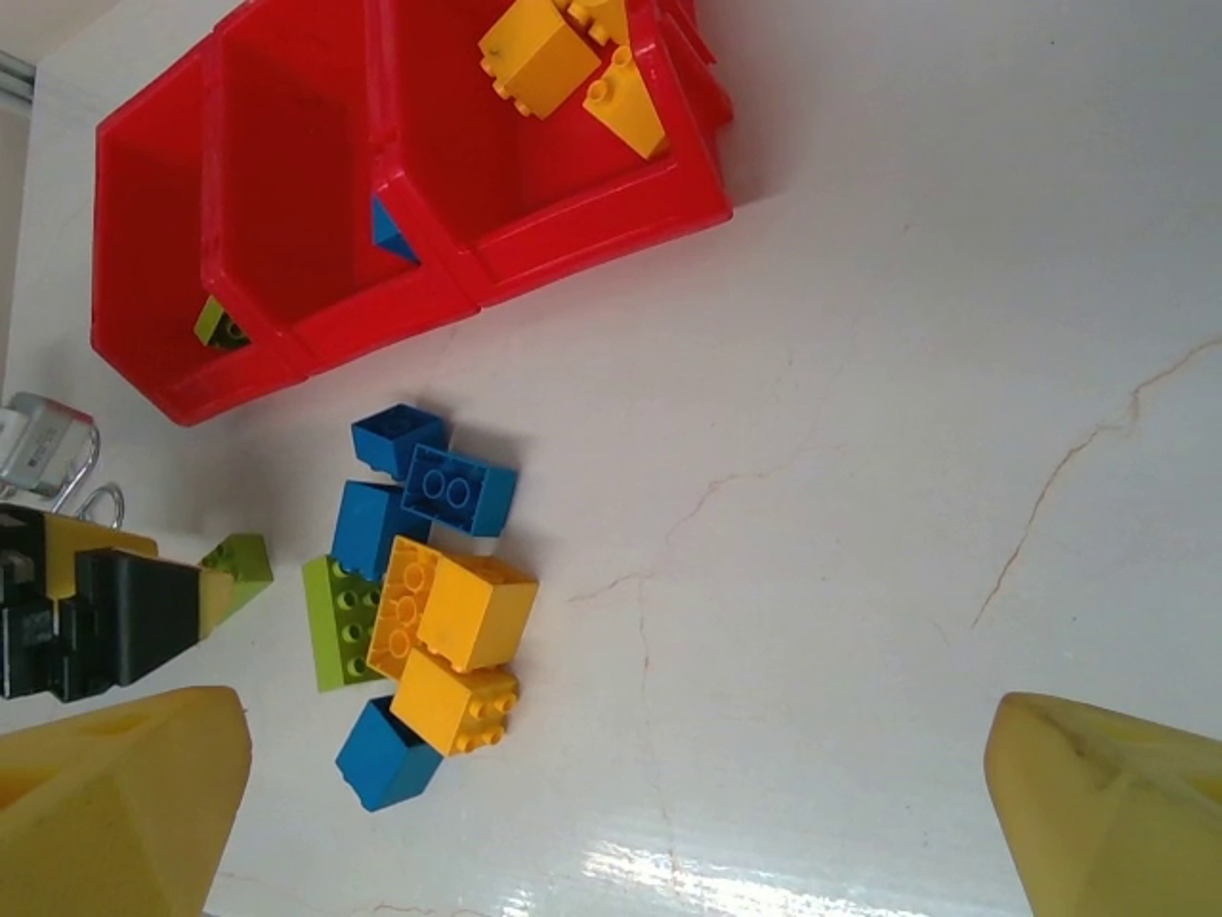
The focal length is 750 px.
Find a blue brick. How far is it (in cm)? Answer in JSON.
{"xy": [384, 438], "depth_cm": 34.7}
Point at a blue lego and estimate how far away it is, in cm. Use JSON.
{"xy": [384, 763], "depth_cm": 32.8}
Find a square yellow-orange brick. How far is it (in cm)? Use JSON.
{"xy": [482, 600], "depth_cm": 30.8}
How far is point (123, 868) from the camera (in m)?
0.073
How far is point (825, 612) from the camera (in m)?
0.266
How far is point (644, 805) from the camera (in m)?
0.294
